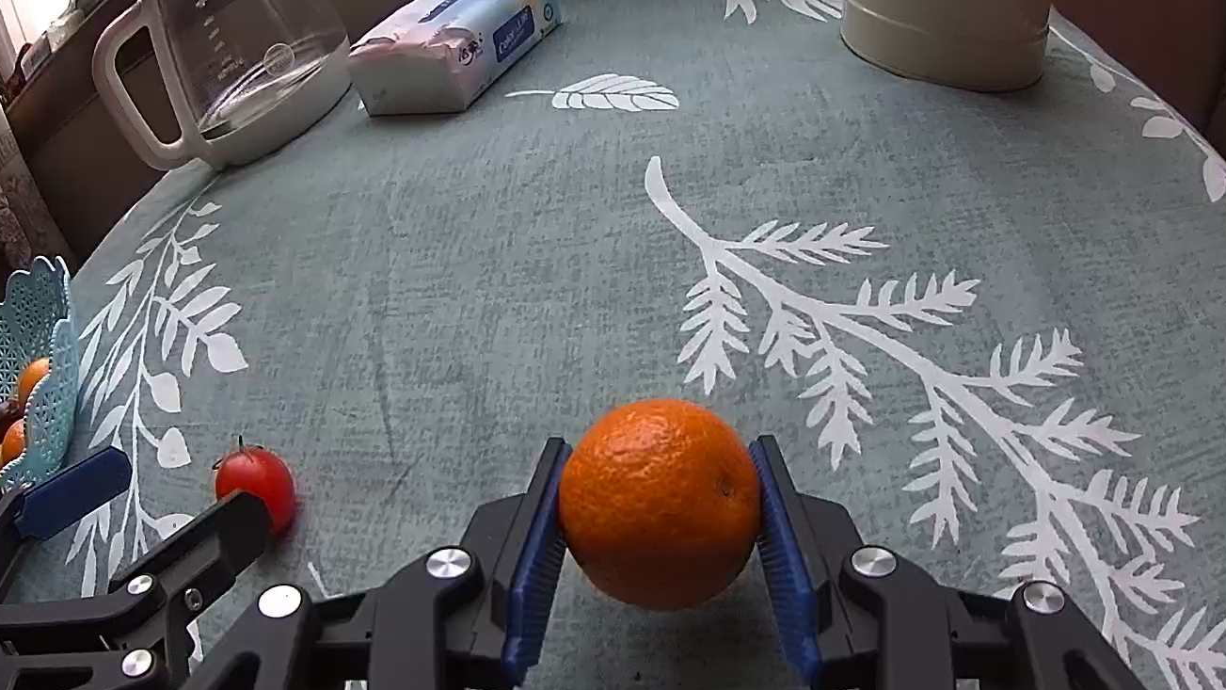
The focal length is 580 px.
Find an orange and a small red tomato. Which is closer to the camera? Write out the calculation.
Orange: at (658, 497), depth ~ 9.1 cm
Small red tomato: at (250, 467), depth ~ 13.6 cm
Compare the depths: 9.1 < 13.6
Closer to the camera: orange
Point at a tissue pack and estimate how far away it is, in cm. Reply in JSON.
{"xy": [449, 42], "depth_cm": 29.0}
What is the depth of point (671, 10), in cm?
35.9
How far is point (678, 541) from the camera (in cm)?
9.0
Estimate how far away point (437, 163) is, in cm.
26.1
